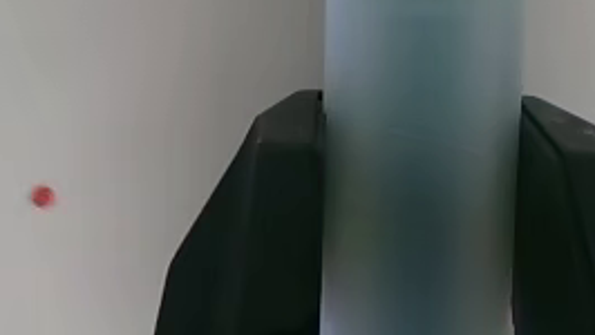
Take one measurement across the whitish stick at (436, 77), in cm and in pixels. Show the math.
True size ≈ 2.4 cm
Edges: (326, 72), (520, 81)
Apparent size = √((520 - 326)² + (81 - 72)²) = 194 px
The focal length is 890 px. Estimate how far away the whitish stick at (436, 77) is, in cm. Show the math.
Depth = focal length × true size / apparent size = 890 × 2.4 / 194 = 11.0 cm
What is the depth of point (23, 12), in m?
0.164
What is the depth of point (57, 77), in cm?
16.2
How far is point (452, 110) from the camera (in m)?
0.106
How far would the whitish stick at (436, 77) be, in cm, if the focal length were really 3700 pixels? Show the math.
Depth = focal length × true size / apparent size = 3700 × 2.4 / 194 = 45.8 cm
